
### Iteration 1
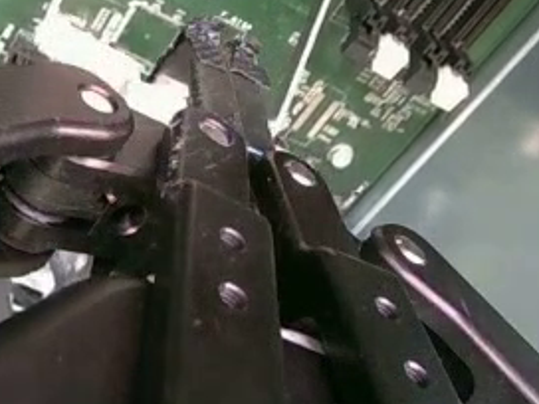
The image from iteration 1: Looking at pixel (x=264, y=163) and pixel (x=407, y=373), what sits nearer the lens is pixel (x=407, y=373).

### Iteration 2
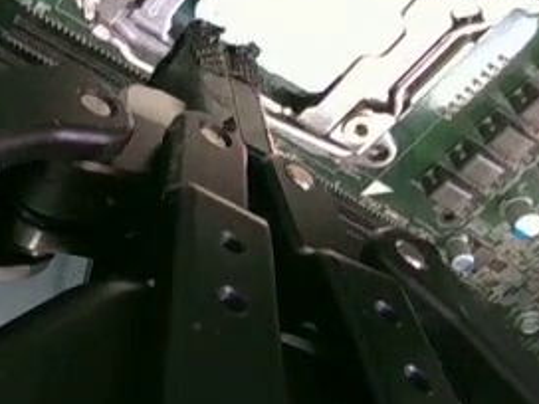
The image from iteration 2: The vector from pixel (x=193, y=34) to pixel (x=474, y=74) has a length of 7.7 cm.
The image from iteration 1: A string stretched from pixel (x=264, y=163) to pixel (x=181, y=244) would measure 4.7 cm.
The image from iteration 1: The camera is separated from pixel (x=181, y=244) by 8.7 cm.
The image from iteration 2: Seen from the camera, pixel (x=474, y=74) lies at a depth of 19.8 cm.
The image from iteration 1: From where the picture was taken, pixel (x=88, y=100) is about 11.0 cm away.
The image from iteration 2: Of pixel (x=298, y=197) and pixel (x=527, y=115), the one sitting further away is pixel (x=527, y=115).
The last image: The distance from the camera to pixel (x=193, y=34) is 15.7 cm.
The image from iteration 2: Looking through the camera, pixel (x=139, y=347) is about 7.9 cm away.
